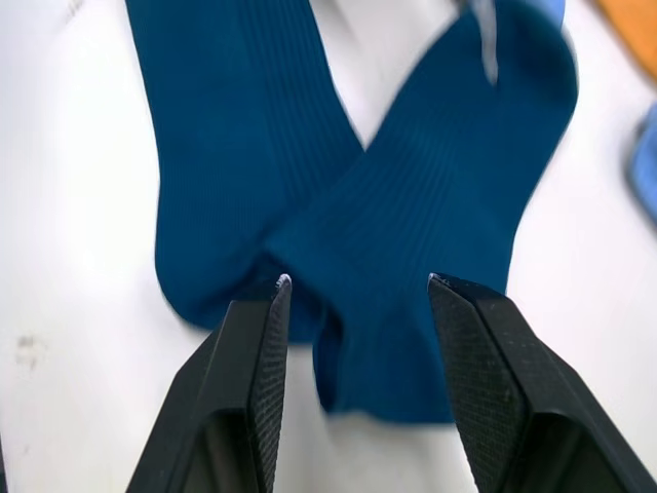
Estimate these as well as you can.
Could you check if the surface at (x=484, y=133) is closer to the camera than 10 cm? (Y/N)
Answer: N
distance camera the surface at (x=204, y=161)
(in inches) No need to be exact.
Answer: 6
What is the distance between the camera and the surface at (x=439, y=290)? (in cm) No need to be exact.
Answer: 9
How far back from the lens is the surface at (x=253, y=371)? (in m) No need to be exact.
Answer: 0.06
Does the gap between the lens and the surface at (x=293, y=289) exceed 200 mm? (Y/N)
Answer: N
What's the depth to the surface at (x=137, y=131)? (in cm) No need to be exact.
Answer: 15
